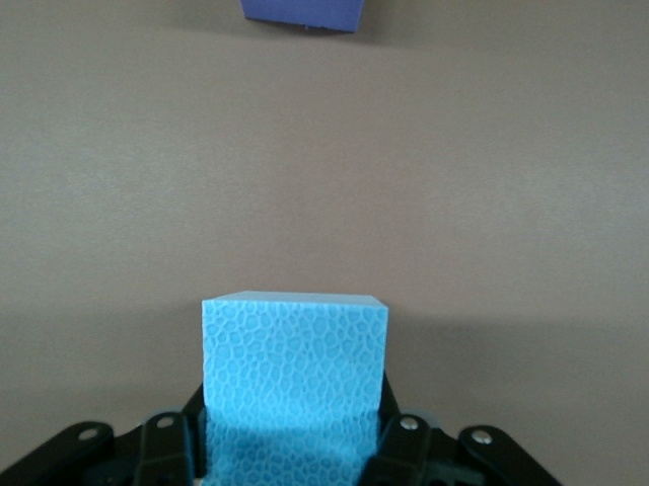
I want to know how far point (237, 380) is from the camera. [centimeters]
12.3
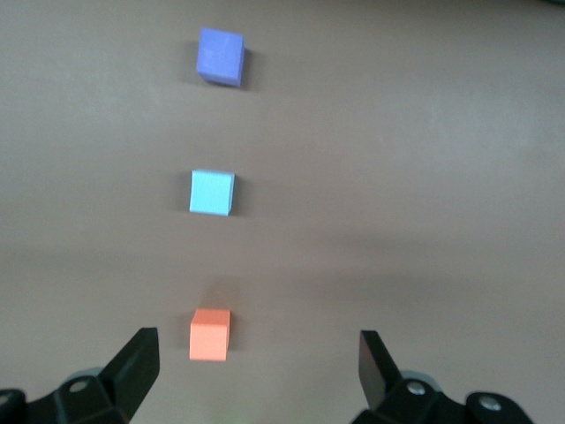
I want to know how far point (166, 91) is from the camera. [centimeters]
54.4
